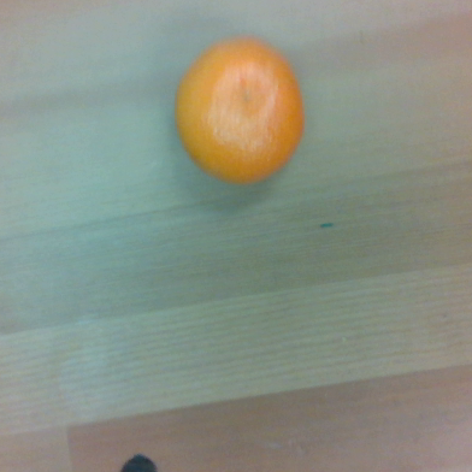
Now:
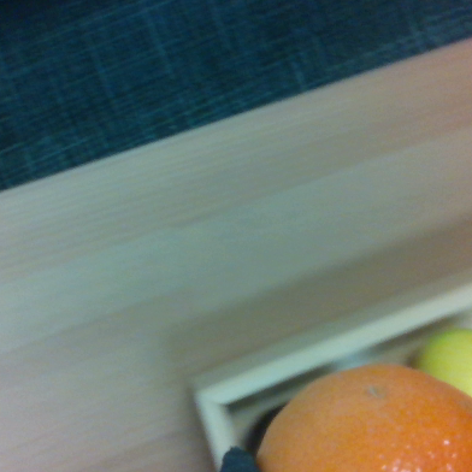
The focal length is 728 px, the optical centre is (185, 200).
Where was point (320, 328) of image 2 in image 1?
out of view
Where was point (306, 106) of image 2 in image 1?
out of view
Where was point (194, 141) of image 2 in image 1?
out of view
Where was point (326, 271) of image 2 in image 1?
out of view
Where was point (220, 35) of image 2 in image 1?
out of view
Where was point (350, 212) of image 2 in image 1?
out of view
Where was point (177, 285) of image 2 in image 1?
out of view
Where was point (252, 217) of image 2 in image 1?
out of view
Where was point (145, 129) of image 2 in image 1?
out of view
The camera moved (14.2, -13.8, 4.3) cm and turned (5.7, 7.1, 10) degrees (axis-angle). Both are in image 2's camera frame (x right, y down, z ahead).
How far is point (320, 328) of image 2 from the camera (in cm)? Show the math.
In image 1: out of view, so can't triangulate
Estimated depth ~ 33.2 cm
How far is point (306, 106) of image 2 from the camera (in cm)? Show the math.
In image 1: out of view, so can't triangulate
Estimated depth ~ 34.1 cm
